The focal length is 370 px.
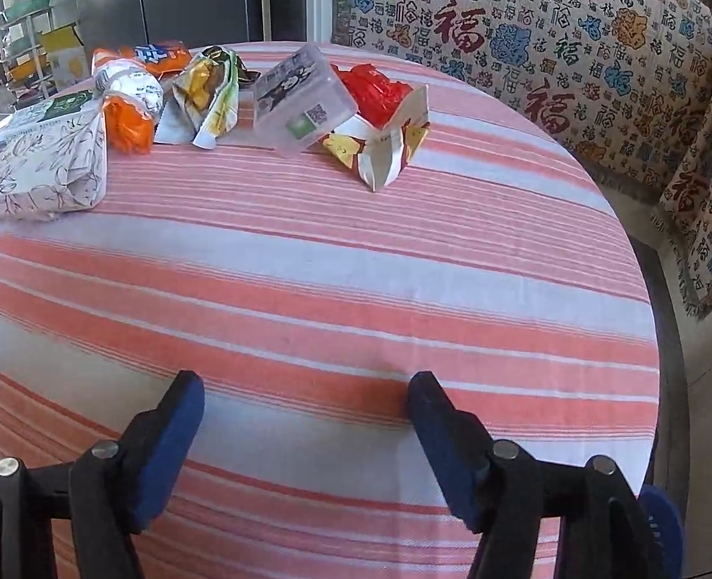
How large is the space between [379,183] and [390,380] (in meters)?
0.110

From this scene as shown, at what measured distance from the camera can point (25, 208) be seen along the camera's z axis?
142mm

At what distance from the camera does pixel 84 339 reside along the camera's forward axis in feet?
0.376

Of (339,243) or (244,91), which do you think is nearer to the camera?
(339,243)

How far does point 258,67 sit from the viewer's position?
329 millimetres

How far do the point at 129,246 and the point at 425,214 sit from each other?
0.484 feet

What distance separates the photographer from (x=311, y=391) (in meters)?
0.117

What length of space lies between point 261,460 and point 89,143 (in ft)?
0.621

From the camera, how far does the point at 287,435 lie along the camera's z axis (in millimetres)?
106

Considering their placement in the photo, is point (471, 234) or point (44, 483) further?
point (471, 234)

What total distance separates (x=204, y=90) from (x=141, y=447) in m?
0.210

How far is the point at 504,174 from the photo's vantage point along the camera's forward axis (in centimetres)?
22.0

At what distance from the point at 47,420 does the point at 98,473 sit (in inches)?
2.60

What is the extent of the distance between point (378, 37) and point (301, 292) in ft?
2.540

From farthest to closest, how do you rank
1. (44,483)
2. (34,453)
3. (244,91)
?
(244,91) > (34,453) > (44,483)

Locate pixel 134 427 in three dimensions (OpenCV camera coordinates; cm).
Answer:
(-5.4, 3.6, 7.5)

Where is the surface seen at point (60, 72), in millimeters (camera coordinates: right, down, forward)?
(-1223, -935, 962)

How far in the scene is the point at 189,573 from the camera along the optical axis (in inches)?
2.86

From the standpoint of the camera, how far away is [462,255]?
166 mm

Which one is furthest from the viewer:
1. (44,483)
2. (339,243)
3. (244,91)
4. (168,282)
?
(244,91)

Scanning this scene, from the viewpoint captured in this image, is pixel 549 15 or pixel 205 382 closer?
pixel 205 382

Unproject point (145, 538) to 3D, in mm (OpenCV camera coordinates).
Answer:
(-59, 76, 76)

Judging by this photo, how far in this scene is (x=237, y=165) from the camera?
0.642ft
